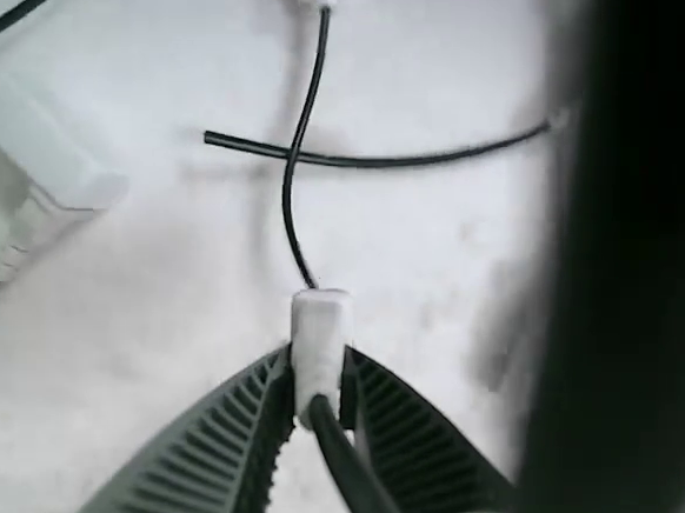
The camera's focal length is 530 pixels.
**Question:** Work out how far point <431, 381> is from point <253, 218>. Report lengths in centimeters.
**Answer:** Approx. 8.7cm

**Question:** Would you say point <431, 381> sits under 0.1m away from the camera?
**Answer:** No

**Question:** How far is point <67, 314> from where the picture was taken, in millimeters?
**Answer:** Approx. 185mm

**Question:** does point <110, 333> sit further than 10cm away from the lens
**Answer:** Yes

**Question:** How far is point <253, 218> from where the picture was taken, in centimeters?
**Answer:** Approx. 18.3cm

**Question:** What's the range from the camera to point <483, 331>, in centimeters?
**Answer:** Approx. 19.3cm

